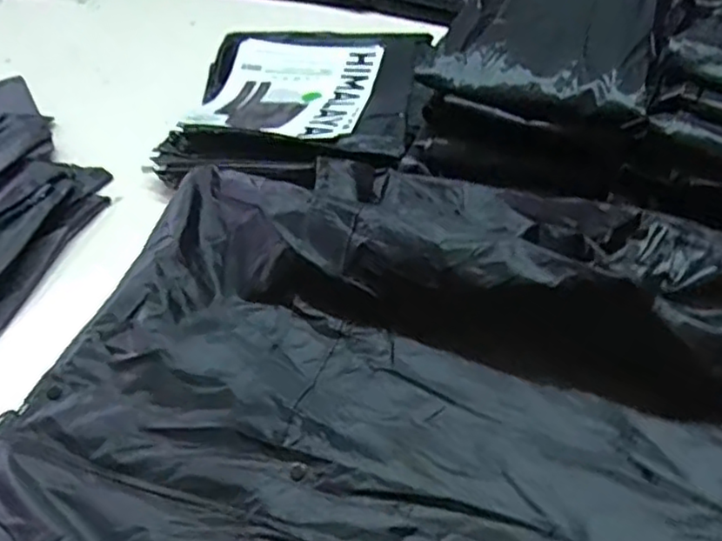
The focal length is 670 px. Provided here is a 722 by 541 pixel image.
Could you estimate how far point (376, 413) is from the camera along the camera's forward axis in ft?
1.899

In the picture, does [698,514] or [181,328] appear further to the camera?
[181,328]

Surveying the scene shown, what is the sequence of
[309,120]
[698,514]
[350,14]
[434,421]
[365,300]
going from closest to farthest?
[698,514]
[434,421]
[365,300]
[309,120]
[350,14]

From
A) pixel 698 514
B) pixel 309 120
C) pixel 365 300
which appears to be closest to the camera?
pixel 698 514

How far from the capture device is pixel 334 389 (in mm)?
603

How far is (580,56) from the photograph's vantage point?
671mm

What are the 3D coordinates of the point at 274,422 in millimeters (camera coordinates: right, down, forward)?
(-74, 129, 573)

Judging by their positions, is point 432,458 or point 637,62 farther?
point 637,62

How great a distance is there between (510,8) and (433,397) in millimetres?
444

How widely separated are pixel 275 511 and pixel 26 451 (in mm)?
227

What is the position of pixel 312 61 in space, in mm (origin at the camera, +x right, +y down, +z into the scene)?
(-72, -313, 1011)

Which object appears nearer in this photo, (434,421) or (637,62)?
(434,421)

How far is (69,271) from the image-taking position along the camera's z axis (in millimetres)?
762

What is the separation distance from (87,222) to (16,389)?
0.680 ft

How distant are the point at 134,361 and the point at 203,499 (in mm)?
161

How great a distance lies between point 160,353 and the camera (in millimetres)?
628

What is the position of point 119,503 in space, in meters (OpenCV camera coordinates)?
(-0.193, 0.186, 0.541)

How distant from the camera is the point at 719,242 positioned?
0.568 metres

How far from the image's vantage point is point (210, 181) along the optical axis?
2.503 feet

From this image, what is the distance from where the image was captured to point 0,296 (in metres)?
0.704

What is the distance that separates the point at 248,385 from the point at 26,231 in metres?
0.359

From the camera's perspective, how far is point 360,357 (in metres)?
0.631

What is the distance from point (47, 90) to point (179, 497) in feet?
2.575
